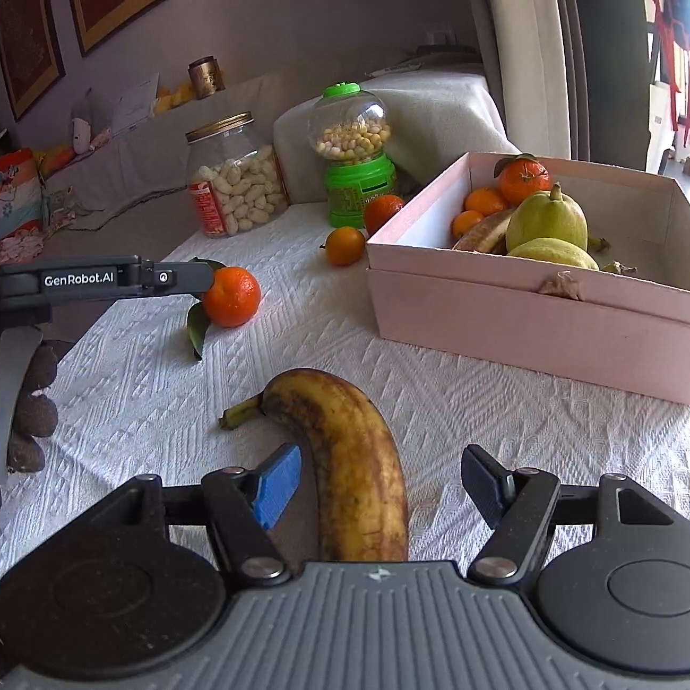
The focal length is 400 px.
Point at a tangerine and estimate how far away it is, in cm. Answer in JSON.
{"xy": [234, 295], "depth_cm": 27.0}
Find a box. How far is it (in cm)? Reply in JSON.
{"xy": [650, 334], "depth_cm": 15.5}
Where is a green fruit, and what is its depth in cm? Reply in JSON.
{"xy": [547, 214], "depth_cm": 21.6}
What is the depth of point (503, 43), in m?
0.389
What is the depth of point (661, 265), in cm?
25.8
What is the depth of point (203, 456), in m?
0.203
